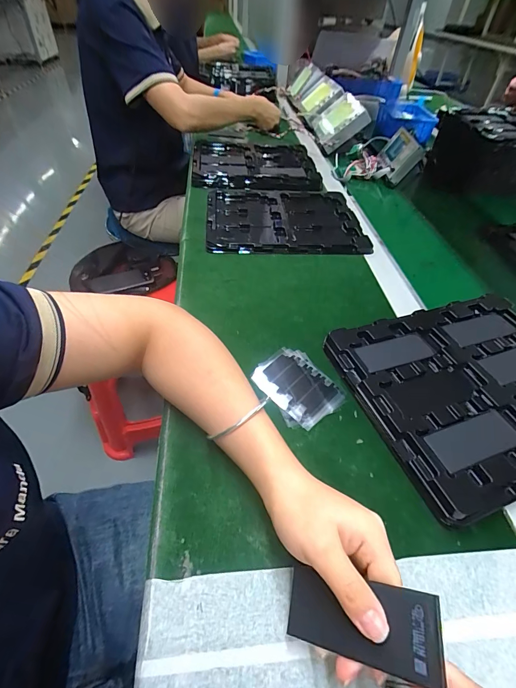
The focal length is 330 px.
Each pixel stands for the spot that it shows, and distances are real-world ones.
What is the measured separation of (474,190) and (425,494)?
0.806 metres

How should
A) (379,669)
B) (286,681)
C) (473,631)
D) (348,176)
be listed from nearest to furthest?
1. (379,669)
2. (286,681)
3. (473,631)
4. (348,176)

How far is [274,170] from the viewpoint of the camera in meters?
0.761

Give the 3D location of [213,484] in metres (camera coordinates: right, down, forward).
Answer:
(-0.038, 0.122, 0.289)

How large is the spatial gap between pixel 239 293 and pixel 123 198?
80.1 centimetres

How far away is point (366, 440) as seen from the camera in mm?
328

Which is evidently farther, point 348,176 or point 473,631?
point 348,176

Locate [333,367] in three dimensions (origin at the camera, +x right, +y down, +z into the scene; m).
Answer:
(0.087, 0.027, 0.382)

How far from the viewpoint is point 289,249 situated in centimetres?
54.6

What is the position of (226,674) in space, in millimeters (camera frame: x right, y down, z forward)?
(-20, 209, 211)

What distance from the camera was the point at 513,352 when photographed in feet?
1.297

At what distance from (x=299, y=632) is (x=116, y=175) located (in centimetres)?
114.5

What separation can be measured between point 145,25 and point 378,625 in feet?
3.374

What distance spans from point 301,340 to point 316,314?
0.057 meters

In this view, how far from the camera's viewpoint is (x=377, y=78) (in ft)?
4.233

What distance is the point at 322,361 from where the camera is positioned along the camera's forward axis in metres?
0.390

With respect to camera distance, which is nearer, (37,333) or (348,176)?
(37,333)

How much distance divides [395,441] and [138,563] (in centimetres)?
35.7

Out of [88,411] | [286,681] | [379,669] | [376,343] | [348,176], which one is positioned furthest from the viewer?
[88,411]

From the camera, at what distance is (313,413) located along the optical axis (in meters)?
0.344

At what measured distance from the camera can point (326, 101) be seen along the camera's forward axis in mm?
1053

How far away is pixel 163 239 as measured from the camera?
1.092 meters

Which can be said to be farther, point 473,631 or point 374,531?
point 473,631
